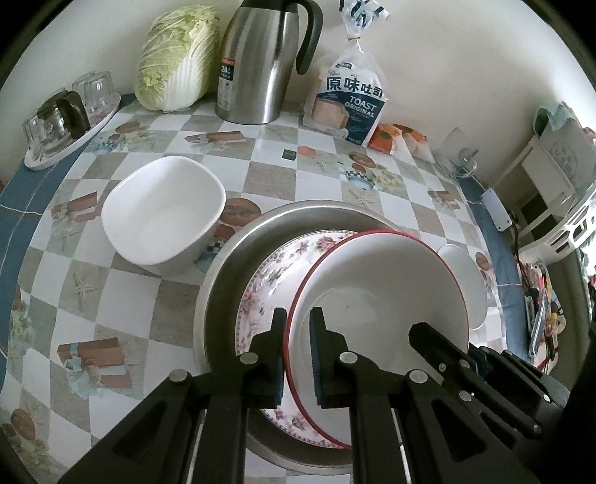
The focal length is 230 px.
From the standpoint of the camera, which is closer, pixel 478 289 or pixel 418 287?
pixel 418 287

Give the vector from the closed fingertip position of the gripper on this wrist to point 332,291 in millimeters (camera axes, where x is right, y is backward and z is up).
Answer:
(24, -20, 11)

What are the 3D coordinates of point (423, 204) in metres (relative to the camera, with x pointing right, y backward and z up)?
(0.224, -0.355, 0.091)

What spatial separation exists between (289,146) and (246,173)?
9.6 centimetres

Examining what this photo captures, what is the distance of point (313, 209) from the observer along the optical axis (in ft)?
0.654

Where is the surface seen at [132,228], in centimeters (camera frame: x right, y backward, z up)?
(-16.8, -18.8, 2.8)

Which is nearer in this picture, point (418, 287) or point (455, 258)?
point (418, 287)

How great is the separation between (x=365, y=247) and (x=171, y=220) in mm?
203

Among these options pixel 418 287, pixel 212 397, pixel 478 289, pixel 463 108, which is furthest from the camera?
pixel 463 108

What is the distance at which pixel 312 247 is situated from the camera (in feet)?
0.633

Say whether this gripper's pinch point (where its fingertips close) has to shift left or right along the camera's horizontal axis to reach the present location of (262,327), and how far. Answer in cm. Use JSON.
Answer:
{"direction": "left", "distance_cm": 2.6}

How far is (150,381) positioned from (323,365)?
171 mm

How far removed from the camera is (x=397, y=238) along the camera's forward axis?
0.391 ft

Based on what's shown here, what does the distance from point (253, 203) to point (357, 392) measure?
0.777ft

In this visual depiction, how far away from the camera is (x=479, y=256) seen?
1.121 ft

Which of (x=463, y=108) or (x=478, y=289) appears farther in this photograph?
(x=463, y=108)

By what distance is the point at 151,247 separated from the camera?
20.3 cm

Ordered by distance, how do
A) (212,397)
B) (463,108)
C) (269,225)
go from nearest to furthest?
(212,397) → (269,225) → (463,108)

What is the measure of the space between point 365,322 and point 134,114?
1.663 ft

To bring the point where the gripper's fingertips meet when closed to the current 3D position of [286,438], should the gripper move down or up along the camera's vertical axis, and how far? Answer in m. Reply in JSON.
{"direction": "down", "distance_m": 0.083}

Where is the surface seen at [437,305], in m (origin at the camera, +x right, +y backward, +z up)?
(0.092, -0.127, -0.033)

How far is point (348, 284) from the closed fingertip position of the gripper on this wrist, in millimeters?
43

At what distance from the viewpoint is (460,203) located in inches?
16.07

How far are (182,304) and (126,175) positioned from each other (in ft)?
0.669

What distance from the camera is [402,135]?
1.367 ft

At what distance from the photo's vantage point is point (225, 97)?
298mm

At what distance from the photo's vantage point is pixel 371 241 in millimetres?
118
